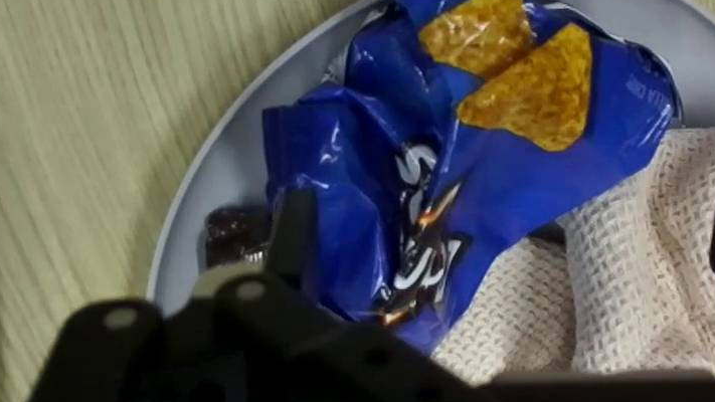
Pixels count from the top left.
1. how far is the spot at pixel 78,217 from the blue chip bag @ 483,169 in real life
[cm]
About 14 cm.
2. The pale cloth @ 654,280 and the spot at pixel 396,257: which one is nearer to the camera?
The spot at pixel 396,257.
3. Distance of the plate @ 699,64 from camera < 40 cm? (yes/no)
Yes.
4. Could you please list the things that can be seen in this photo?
In view are a blue chip bag, a pale woven cloth, a small dark brown shiny item, a grey round-edged dish, a wood-grain surface and part of a black gripper.
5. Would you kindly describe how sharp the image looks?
The image looks somewhat soft, with the dark gripper in the foreground blurrier than the rest.
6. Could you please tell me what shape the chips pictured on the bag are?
The chips pictured on the bag are roughly triangular.
